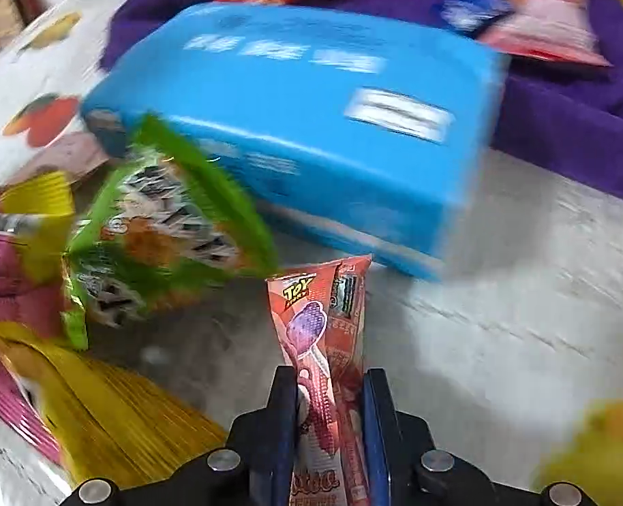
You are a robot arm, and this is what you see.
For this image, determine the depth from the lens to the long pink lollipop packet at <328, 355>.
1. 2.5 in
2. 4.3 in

2. 4.3 in

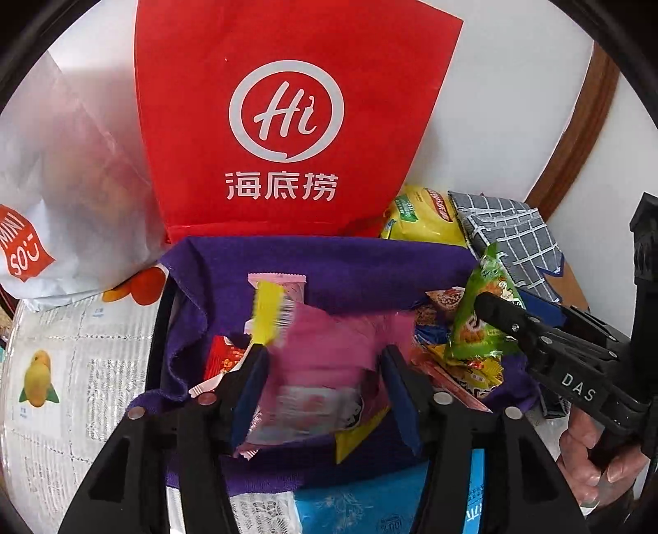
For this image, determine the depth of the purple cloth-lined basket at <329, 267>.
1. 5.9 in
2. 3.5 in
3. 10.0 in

3. 10.0 in

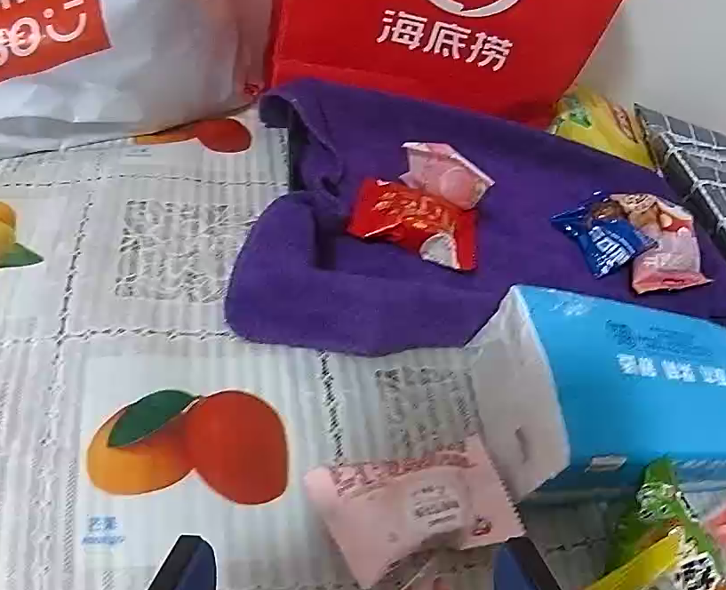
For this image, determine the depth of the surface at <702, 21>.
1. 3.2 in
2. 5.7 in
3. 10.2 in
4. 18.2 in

4. 18.2 in

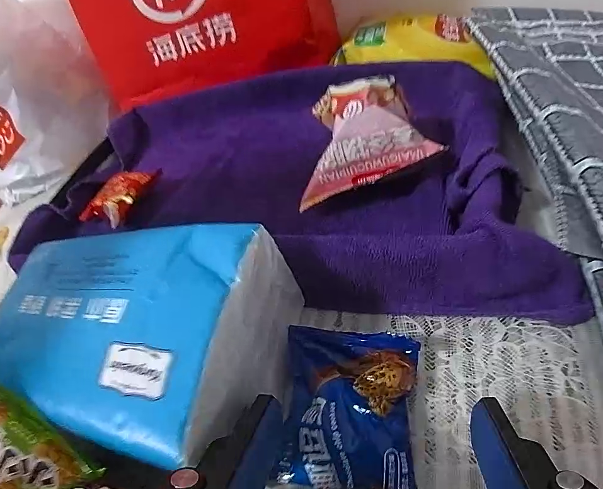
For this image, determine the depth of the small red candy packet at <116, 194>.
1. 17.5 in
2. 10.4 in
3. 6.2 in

2. 10.4 in

